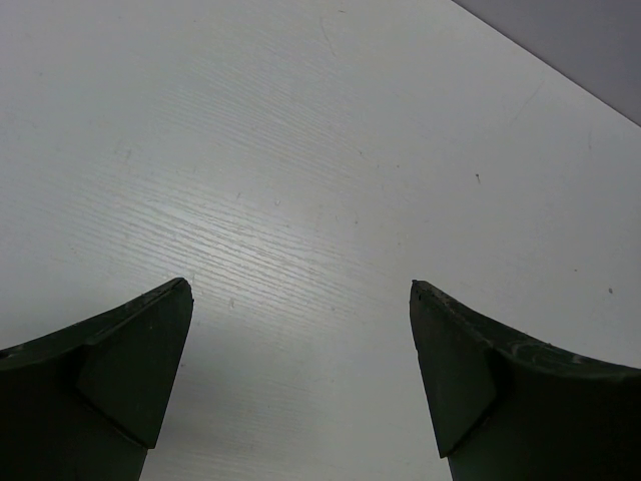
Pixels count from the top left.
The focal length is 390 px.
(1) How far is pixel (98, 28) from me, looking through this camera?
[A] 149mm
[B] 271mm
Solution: B
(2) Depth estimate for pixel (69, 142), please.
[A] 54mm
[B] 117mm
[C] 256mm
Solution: C
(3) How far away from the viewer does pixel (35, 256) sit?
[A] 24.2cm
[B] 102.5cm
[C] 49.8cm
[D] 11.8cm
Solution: A
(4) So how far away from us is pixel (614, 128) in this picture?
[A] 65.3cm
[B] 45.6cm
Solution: B
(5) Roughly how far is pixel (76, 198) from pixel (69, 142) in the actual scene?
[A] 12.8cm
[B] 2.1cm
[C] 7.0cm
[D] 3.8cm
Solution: D
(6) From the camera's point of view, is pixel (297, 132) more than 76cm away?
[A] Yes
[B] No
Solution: B
